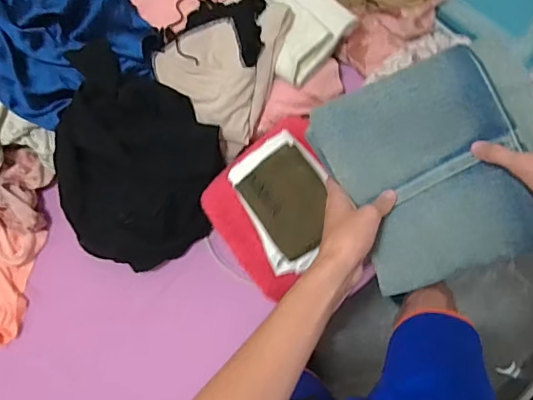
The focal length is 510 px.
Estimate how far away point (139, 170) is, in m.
0.822
